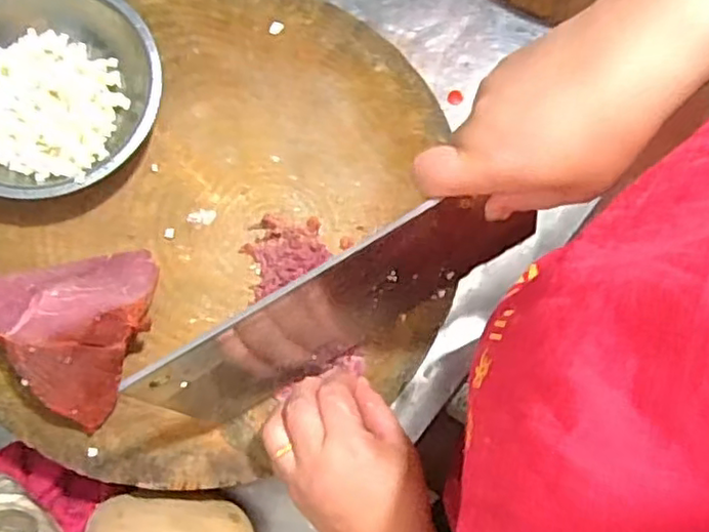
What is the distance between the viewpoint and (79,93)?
49.1 centimetres

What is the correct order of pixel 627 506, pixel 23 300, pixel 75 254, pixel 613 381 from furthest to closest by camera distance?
pixel 75 254
pixel 23 300
pixel 613 381
pixel 627 506

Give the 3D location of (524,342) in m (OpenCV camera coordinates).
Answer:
(0.072, 0.033, 0.277)

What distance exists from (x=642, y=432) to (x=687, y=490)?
0.02 m

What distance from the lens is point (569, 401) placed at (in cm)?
23.0

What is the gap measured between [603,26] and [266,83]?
0.30m

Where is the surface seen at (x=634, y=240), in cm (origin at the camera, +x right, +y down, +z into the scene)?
(10.7, -1.0, 25.0)

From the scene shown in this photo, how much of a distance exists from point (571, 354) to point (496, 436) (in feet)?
0.17

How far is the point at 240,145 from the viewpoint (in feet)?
1.65

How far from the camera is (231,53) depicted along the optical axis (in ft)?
1.71

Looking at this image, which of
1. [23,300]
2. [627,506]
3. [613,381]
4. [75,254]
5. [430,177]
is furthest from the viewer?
[75,254]

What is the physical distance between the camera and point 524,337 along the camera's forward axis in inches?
11.02

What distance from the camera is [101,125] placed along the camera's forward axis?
49.4cm

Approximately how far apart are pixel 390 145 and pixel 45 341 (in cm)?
27.1

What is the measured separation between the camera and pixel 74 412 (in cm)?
41.6

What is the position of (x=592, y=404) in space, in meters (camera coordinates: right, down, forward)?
(0.081, 0.047, 0.221)

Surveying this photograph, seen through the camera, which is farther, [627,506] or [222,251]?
[222,251]

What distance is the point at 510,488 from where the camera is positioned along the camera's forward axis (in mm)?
240

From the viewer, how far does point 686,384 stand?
0.634 ft

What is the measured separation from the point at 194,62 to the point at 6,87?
0.440 ft

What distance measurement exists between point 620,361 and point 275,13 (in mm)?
410

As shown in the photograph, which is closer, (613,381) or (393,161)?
(613,381)

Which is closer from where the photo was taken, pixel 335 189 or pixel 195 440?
pixel 195 440
